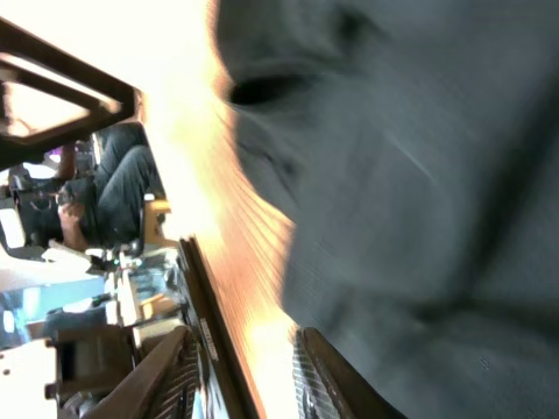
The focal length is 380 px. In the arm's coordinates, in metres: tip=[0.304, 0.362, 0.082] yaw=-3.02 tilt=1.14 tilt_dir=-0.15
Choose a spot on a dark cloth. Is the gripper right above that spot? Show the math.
Dark cloth: pixel (501, 267)
Going straight down, the gripper lands at: (474, 288)
Error right in the image ≈ 0.007 m
Error up in the image ≈ 0.010 m
Image right, in the arm's axes = (cos(yaw), sin(yaw)) = (cos(-3.02), sin(-3.02)) = (-0.993, -0.121)
Image up, in the arm's axes = (-sin(yaw), cos(yaw)) = (0.121, -0.993)
Move = error right × image right + error up × image up = 0.007 × (-0.993, -0.121) + 0.010 × (0.121, -0.993) = (-0.006, -0.011) m
Target = tip + move = (0.304, 0.362) + (-0.006, -0.011) = (0.298, 0.351) m
Distance to move = √((-0.006)² + (-0.011)²) = 0.013 m
Lined up (within 0.02 m)? 0.013 < 0.02, so yes
